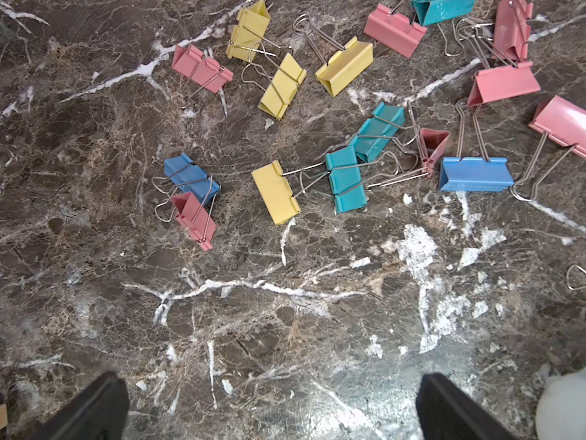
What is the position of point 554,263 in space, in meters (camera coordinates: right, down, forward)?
(0.219, 0.034, 0.278)

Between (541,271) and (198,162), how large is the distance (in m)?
0.318

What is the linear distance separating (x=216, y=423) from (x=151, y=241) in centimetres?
16.8

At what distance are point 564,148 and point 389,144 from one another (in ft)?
0.480

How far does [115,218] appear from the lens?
0.987 feet

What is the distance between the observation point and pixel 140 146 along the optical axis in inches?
12.05

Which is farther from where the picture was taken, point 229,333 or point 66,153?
point 66,153

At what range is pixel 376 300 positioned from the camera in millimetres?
282

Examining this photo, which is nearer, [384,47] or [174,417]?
[174,417]

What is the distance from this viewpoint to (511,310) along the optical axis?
0.277m

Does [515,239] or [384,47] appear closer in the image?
[515,239]

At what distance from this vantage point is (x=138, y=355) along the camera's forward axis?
28.8 centimetres

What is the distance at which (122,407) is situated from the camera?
0.288 feet

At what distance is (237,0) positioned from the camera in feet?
1.033

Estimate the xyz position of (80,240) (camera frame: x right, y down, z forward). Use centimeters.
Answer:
(-21.6, 2.0, 30.1)

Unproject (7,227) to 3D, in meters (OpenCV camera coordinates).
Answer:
(-0.302, 0.007, 0.306)

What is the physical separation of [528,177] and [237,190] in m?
0.260

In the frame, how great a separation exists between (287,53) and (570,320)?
331 mm

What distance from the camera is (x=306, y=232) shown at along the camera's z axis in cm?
29.0

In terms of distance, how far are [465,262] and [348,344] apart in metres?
0.122

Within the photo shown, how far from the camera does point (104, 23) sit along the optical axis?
321 millimetres
